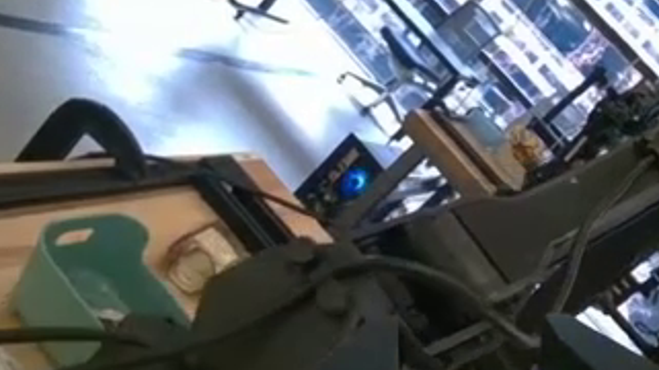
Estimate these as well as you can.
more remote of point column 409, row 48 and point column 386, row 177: point column 409, row 48
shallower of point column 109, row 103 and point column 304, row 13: point column 109, row 103
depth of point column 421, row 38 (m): 4.2
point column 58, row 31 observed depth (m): 2.7
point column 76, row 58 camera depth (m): 2.7
